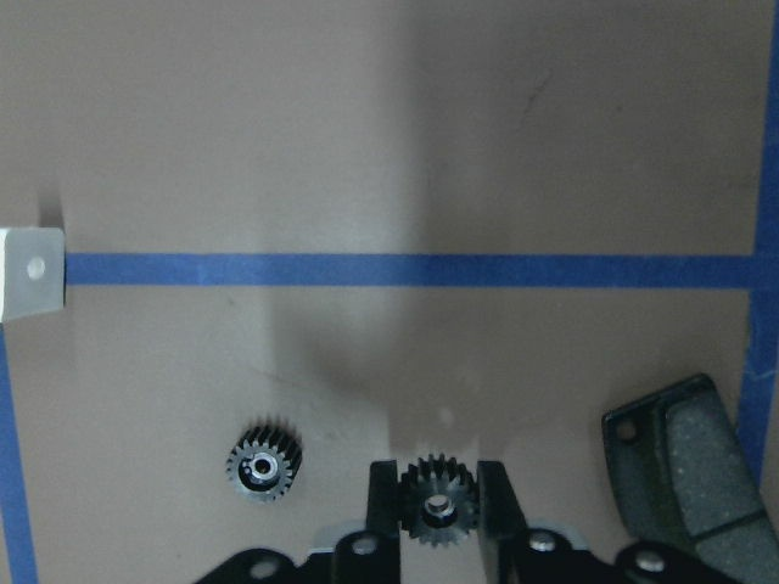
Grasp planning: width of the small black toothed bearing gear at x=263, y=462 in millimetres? 21 mm
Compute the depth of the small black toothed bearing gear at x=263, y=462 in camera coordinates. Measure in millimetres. 180 mm
